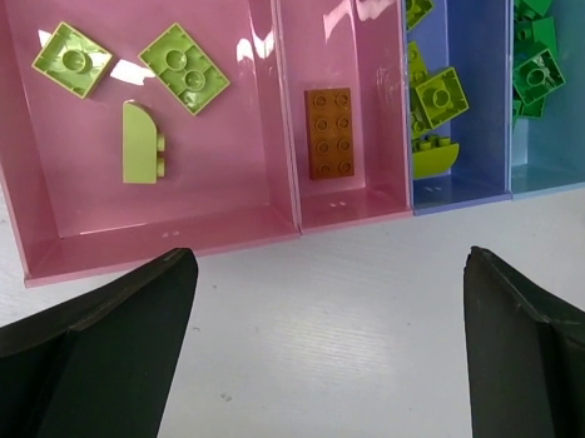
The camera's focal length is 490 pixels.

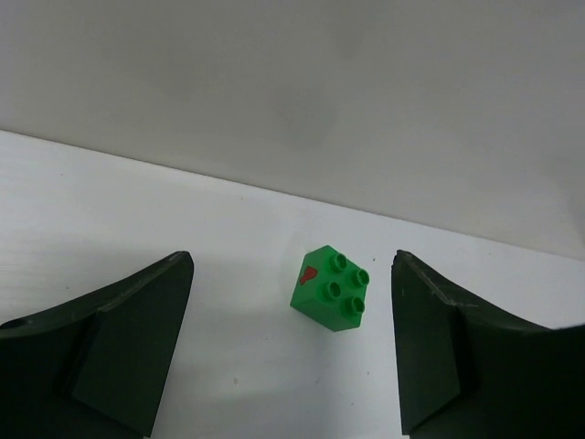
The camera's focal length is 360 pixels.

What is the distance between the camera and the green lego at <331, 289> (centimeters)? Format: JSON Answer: {"result_cm": 17.4}
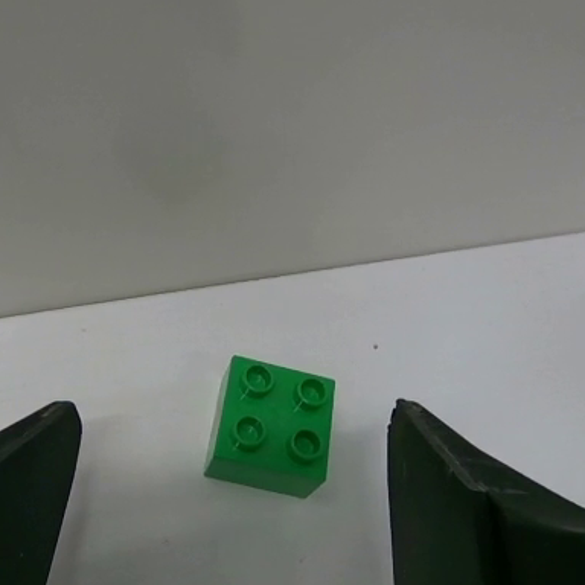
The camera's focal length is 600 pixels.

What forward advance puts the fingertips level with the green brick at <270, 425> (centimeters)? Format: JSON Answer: {"result_cm": 0.7}
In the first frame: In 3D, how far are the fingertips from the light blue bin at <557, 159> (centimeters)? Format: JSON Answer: {"result_cm": 30.2}
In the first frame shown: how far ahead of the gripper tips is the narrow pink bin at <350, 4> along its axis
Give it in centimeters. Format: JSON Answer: {"result_cm": 24.5}
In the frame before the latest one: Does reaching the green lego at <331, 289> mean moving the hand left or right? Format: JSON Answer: {"result": "right"}
